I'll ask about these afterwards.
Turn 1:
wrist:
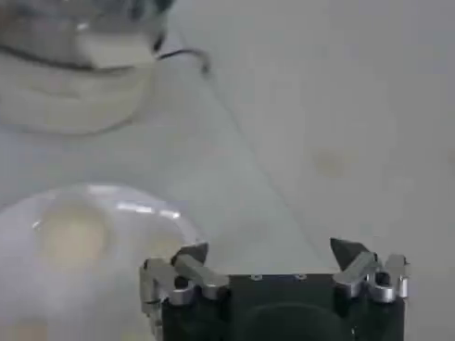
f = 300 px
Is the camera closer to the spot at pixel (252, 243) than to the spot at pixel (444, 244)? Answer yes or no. no
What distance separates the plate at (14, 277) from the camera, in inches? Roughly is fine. I'd say 15 inches.
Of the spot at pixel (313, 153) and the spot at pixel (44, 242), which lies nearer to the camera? The spot at pixel (44, 242) is nearer.
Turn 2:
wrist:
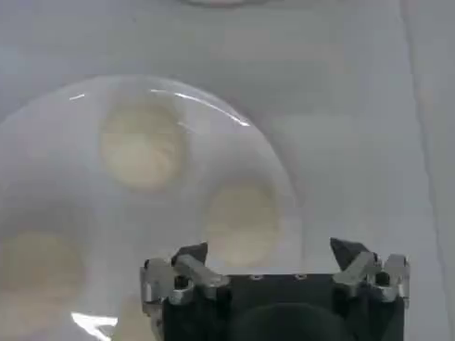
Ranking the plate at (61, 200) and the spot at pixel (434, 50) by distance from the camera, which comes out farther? That's the spot at pixel (434, 50).
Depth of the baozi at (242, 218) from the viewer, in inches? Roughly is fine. The depth is 13 inches.
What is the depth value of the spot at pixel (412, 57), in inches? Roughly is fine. It's 16 inches away.
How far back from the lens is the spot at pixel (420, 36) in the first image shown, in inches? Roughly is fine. Close to 14 inches.
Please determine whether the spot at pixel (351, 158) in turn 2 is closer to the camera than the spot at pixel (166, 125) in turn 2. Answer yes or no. no
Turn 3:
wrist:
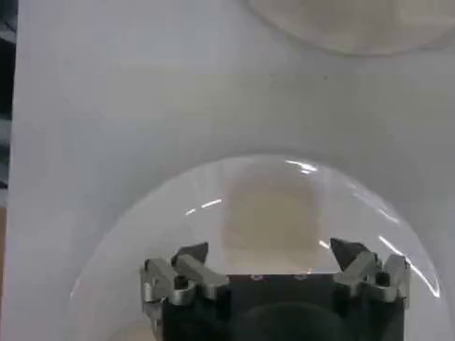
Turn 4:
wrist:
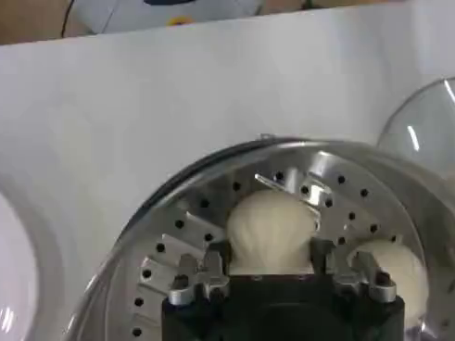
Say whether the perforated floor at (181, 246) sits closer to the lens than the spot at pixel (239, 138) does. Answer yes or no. yes
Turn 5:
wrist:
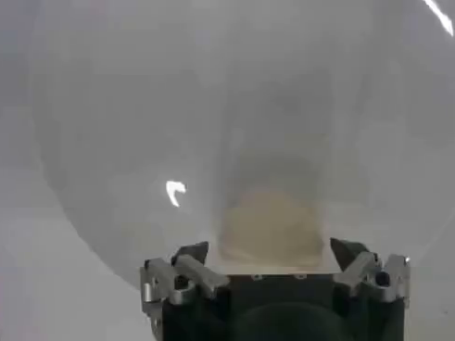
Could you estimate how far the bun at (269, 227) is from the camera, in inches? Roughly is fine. Somewhere near 10 inches.
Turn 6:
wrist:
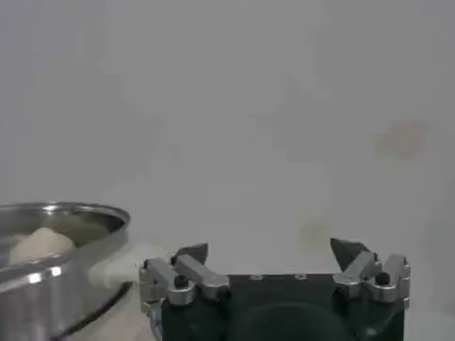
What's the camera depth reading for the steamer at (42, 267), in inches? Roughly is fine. 10 inches from the camera.
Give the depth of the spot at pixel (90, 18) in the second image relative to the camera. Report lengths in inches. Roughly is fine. Approximately 13 inches.
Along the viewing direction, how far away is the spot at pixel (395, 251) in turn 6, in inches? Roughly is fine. Depth: 22 inches.
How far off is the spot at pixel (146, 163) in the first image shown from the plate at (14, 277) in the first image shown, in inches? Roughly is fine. I'd say 10 inches.
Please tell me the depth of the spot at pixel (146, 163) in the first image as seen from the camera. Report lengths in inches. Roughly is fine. About 21 inches.
